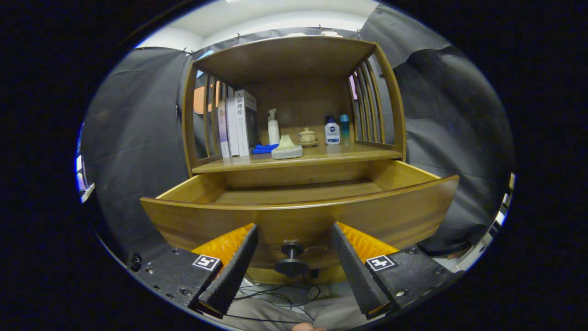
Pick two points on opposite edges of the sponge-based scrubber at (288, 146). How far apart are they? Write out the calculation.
Actual span ~ 5.8 cm
Edge pixels: (277, 146), (302, 146)
Apparent span = 302 - 277 = 25 px
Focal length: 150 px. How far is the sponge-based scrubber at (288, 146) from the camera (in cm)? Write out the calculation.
Distance from the camera = focal length * actual span / apparent span = 150 * 5.8 / 25 = 34.8 cm
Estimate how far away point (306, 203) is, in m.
0.138
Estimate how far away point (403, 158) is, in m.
0.285
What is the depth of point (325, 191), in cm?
39.6
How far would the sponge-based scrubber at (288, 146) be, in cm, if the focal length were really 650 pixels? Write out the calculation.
Distance from the camera = focal length * actual span / apparent span = 650 * 5.8 / 25 = 150.8 cm
